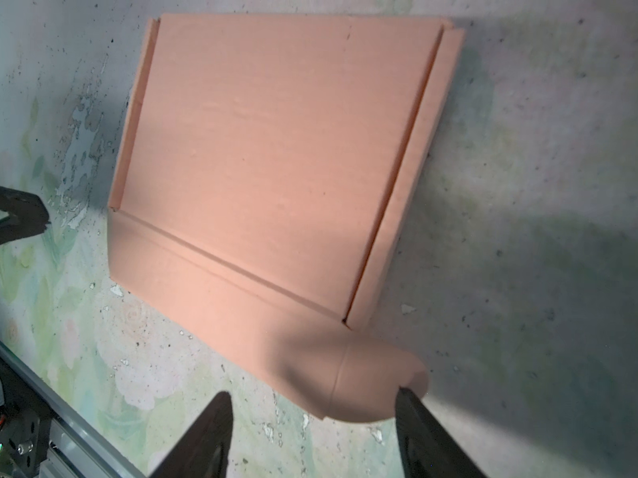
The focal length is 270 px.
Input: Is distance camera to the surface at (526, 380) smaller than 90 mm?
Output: no
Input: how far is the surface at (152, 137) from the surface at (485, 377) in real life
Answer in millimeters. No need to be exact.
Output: around 195 mm
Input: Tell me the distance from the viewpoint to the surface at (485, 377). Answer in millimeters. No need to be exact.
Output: around 119 mm
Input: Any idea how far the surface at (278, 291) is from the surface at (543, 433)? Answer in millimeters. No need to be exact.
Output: around 122 mm
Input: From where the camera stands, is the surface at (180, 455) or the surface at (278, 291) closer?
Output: the surface at (180, 455)
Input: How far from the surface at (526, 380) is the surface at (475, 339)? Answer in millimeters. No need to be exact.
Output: around 23 mm
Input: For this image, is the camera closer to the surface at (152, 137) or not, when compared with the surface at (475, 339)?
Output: no
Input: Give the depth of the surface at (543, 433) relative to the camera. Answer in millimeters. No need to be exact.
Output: around 111 mm
